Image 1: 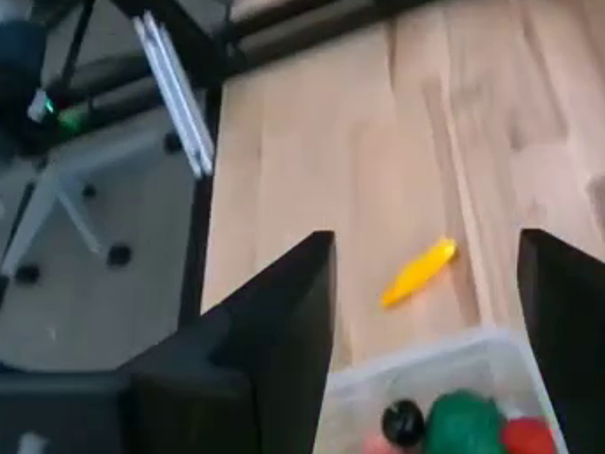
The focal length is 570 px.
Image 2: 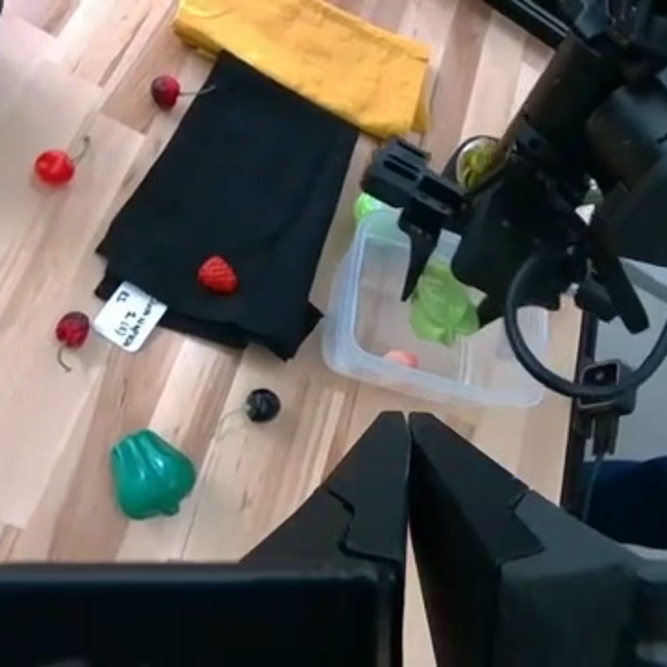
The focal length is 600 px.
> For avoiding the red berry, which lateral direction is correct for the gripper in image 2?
right
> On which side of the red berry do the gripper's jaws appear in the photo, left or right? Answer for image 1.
left
